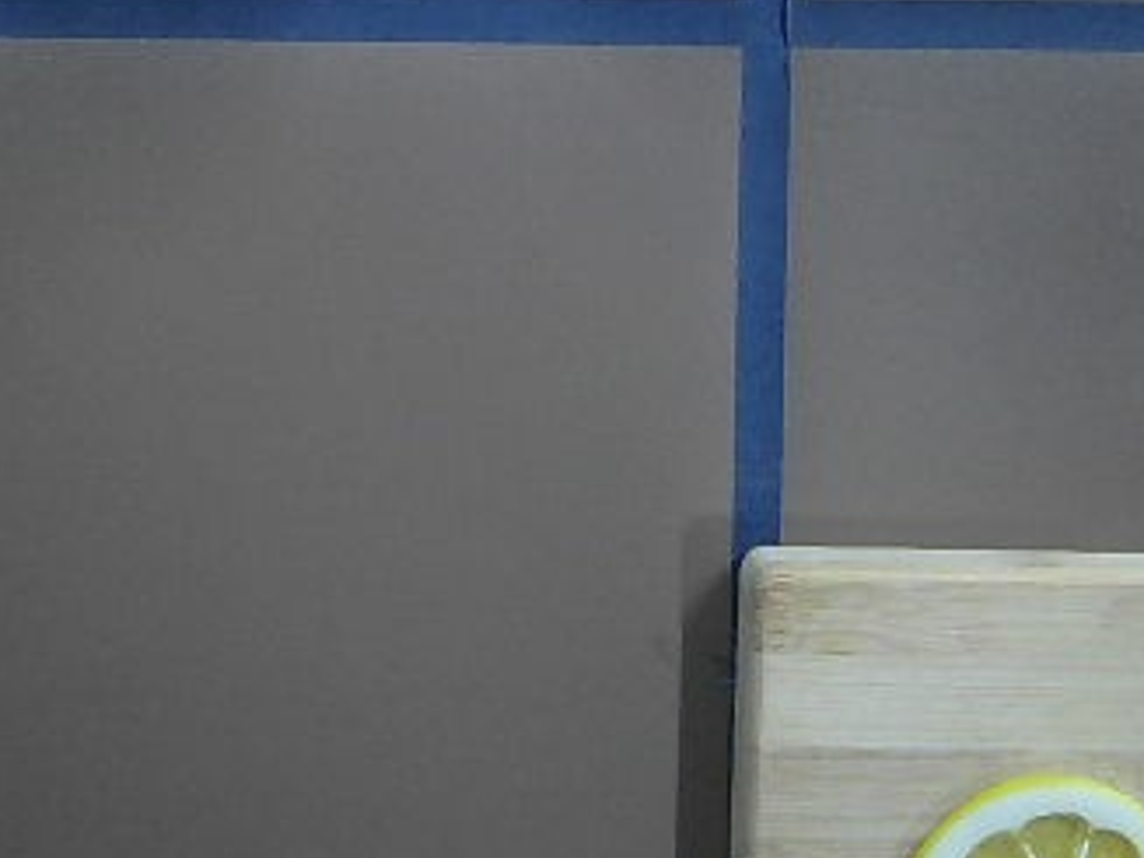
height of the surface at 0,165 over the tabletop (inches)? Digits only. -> 0.0
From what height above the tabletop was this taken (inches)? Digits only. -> 12.8
